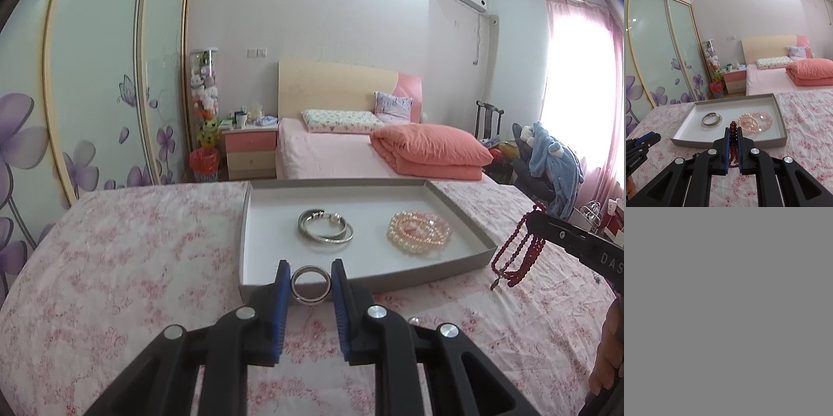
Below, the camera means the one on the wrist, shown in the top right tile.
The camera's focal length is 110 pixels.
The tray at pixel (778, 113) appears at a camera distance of 290 millimetres.
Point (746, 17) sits 1640 millimetres from the camera.
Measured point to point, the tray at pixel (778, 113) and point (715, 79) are 2089 millimetres apart.
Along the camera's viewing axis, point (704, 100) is 2120 millimetres out.
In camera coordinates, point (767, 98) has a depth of 375 millimetres.
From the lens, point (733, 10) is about 1590 millimetres away.
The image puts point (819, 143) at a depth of 178 millimetres.
